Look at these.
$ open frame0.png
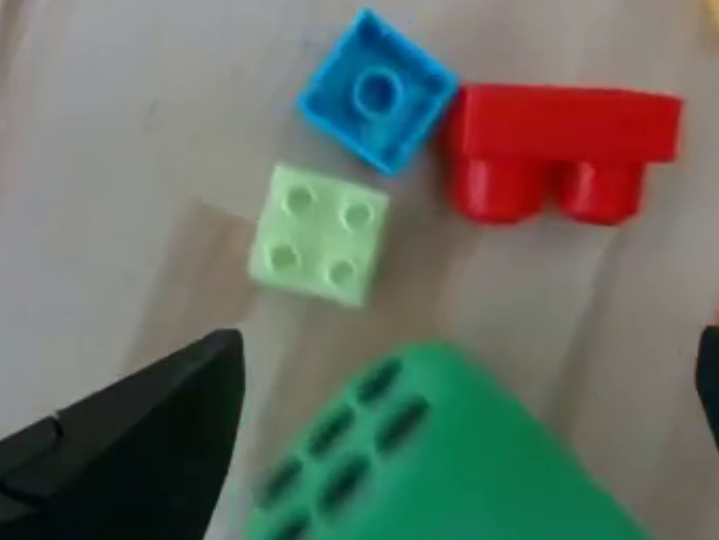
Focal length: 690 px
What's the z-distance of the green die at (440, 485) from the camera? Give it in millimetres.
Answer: 147 mm
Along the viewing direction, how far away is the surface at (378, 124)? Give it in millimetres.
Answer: 184 mm
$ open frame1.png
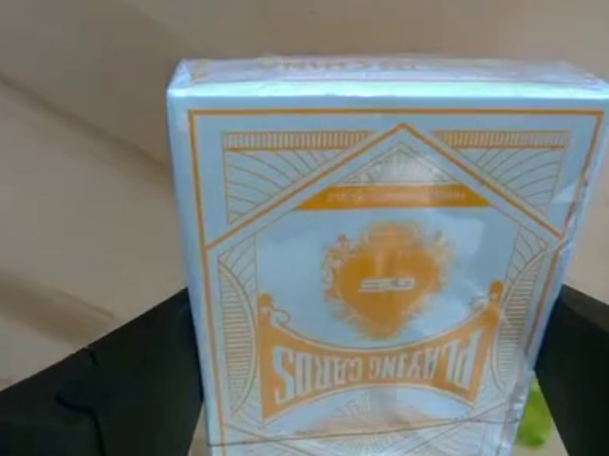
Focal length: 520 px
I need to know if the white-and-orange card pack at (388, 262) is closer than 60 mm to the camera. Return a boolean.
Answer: False
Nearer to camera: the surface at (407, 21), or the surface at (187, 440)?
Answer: The surface at (187, 440)
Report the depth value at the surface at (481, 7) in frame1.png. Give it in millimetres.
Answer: 118 mm
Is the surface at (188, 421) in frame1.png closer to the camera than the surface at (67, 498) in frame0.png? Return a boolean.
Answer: False
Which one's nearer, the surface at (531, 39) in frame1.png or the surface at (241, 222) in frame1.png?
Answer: The surface at (241, 222) in frame1.png
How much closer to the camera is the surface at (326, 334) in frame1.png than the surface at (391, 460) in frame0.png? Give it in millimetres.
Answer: 65 mm
